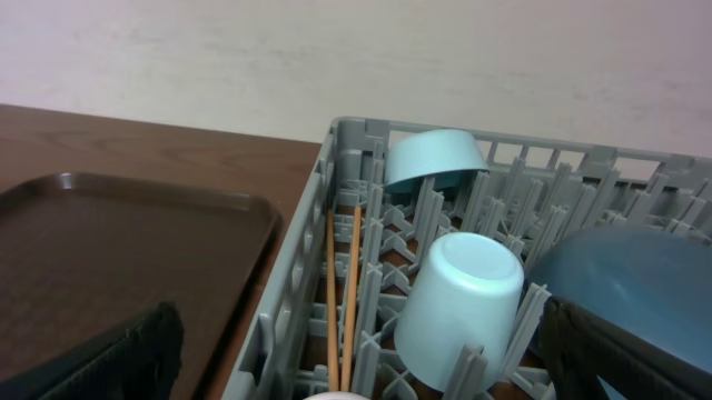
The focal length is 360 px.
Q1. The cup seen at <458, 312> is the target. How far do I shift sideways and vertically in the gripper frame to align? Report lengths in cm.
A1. Right 6.0 centimetres; down 7.4 centimetres

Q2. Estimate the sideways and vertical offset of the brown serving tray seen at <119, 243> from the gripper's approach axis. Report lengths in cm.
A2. Left 23.4 centimetres; down 11.9 centimetres

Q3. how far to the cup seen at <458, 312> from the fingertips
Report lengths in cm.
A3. 13.0 centimetres

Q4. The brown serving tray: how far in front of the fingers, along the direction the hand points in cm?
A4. 23.3 centimetres

